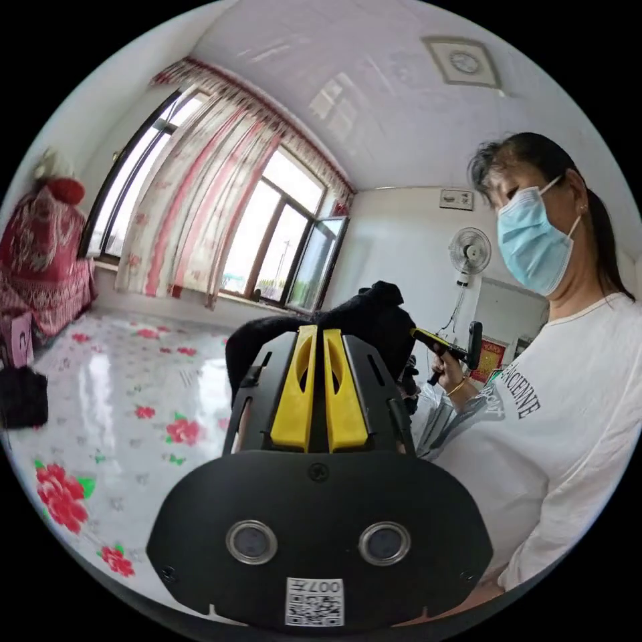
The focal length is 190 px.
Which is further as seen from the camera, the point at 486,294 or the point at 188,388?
the point at 486,294

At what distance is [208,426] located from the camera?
2.016 ft

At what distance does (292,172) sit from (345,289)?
189.2 cm

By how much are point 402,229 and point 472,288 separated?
1.185m

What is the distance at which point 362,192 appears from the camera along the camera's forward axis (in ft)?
8.666

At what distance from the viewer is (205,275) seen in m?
1.674

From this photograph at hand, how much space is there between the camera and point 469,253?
1.648m

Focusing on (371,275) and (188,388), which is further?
(371,275)

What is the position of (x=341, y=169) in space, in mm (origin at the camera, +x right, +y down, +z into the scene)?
(254, -2372, 2269)

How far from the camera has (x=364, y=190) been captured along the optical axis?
8.648ft

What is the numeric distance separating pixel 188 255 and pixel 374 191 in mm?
2787

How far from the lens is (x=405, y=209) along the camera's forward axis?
220.2 centimetres

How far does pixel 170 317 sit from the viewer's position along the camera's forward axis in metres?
1.530

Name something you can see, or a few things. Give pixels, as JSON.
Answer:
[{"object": "floral bed", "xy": [114, 408]}, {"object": "black long sleeve", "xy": [374, 313]}]

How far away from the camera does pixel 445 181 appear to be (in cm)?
176.5

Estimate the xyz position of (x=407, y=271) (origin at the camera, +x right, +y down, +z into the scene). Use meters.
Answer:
(1.019, -0.670, 2.123)

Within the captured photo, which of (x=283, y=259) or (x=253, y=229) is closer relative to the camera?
(x=253, y=229)

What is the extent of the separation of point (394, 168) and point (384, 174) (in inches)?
8.90
